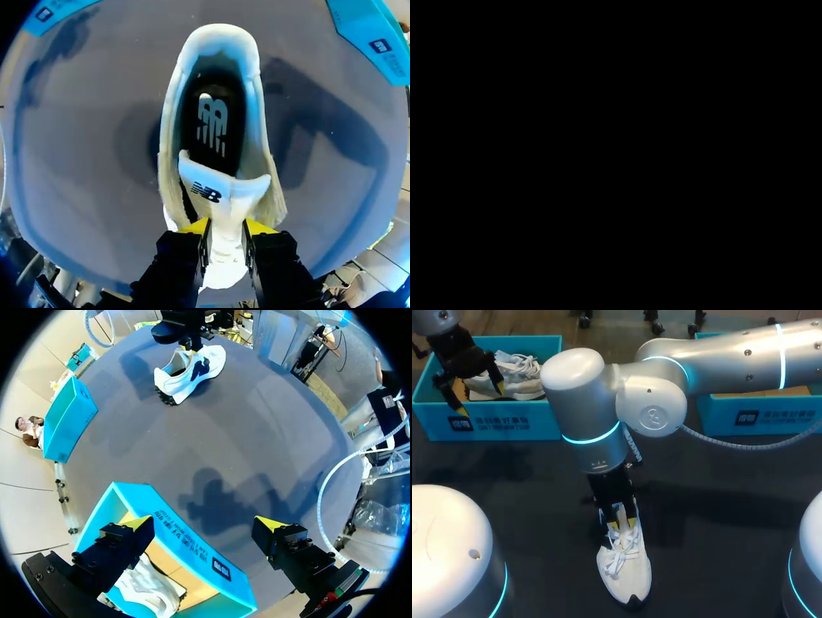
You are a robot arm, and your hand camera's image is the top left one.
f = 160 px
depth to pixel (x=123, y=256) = 206 mm
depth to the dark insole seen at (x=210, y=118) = 145 mm
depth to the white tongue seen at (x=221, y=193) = 90 mm
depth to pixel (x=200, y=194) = 95 mm
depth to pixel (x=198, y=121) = 147 mm
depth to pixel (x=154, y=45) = 168 mm
